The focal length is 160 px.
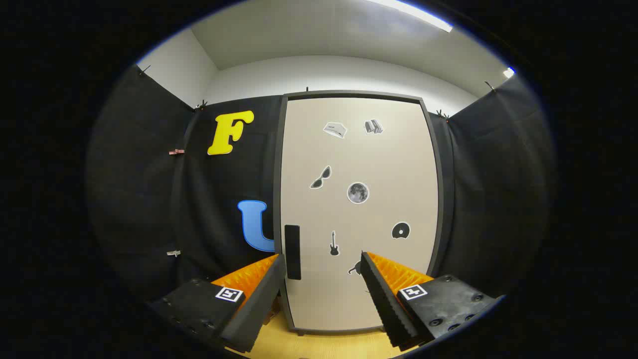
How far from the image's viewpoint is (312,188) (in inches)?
12.97

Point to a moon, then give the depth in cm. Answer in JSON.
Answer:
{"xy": [358, 192], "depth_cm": 32.5}

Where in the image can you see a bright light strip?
(413,12)

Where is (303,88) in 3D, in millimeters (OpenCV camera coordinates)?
(-156, -909, 1092)

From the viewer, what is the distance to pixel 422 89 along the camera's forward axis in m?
1.17

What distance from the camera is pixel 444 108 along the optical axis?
1144 millimetres

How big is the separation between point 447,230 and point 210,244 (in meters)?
1.58

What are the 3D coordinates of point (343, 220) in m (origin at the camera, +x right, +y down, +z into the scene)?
(0.040, 0.079, 0.320)

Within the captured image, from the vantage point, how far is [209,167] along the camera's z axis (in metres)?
0.89

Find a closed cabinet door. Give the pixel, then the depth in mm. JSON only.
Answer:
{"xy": [394, 164], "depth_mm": 329}

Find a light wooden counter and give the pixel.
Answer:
[319,344]

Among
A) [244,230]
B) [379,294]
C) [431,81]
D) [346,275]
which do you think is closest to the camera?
[379,294]

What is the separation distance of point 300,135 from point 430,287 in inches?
14.16

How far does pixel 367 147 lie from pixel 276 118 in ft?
2.65

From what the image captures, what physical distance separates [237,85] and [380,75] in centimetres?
134.0

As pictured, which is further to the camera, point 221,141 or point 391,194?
point 221,141

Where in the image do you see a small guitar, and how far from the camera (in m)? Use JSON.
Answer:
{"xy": [333, 246], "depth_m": 0.314}

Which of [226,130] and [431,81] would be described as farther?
[431,81]

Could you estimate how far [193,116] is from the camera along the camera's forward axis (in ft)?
2.91

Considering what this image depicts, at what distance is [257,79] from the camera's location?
1059 mm

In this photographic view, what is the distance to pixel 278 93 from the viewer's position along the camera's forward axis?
106.3 centimetres

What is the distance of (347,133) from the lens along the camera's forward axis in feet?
1.11

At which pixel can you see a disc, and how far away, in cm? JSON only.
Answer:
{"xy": [400, 230], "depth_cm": 31.1}
